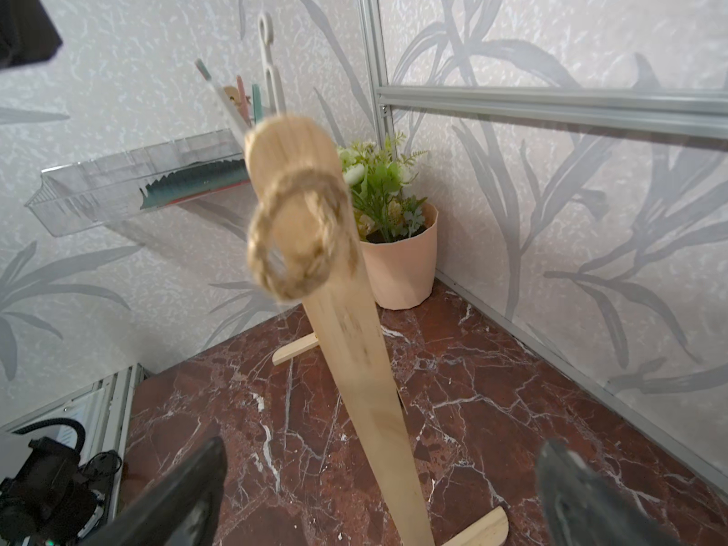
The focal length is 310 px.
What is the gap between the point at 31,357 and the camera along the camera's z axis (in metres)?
0.645

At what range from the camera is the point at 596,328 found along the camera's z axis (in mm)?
462

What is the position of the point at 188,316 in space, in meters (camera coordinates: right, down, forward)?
(-0.417, 0.097, 0.752)

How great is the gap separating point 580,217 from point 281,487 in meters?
0.571

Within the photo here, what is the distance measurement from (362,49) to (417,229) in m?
0.388

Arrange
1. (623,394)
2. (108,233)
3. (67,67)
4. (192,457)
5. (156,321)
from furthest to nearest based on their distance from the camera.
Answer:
(156,321)
(108,233)
(67,67)
(623,394)
(192,457)

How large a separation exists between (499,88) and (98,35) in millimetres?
626

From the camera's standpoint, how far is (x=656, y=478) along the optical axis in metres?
0.368

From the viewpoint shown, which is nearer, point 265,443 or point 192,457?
point 192,457

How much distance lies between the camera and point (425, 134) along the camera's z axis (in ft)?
2.147

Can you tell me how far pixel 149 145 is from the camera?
1.931 feet

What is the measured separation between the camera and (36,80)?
0.498 meters

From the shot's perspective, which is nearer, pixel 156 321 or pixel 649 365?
pixel 649 365

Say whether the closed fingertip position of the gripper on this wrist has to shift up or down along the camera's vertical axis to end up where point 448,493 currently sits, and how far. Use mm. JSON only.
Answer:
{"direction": "down", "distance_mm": 227}

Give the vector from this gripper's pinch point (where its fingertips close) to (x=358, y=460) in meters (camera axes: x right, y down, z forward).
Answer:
(-0.012, 0.215, 0.370)

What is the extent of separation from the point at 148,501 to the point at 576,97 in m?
0.463

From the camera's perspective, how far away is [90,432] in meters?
0.613

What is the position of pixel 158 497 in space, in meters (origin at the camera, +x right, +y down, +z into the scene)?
(-0.046, 0.047, 0.071)

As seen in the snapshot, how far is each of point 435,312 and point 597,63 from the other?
46.7 cm

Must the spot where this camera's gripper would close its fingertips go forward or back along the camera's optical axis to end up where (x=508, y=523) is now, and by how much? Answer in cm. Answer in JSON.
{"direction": "forward", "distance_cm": 27.2}

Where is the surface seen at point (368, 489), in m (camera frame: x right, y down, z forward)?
(0.007, 0.286, 0.432)

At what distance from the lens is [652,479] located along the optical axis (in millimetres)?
368

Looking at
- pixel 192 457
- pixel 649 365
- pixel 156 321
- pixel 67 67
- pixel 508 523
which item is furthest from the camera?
pixel 156 321

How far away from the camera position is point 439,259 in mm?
793

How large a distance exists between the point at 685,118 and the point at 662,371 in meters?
0.311

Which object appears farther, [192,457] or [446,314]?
[446,314]

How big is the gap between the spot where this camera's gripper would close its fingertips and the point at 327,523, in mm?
415
